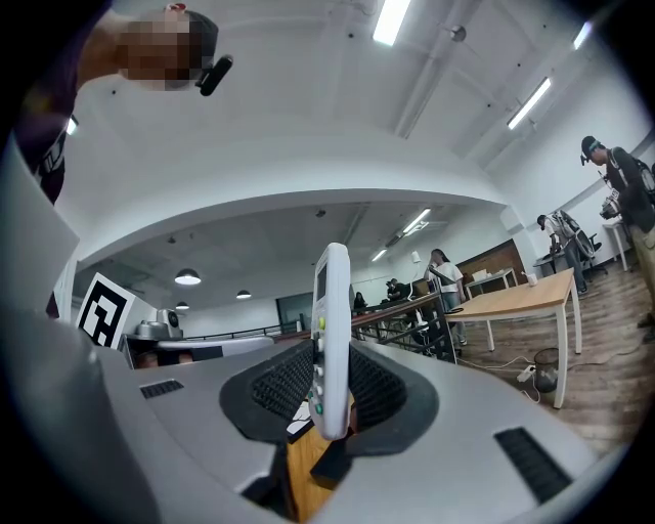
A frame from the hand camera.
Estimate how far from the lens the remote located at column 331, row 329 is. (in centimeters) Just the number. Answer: 9.6
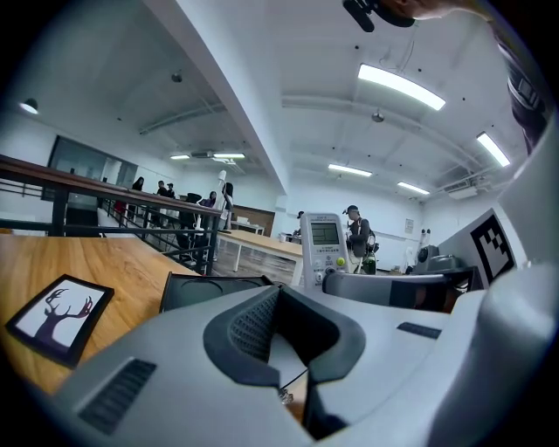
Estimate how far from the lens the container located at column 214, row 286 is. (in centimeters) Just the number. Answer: 26.1
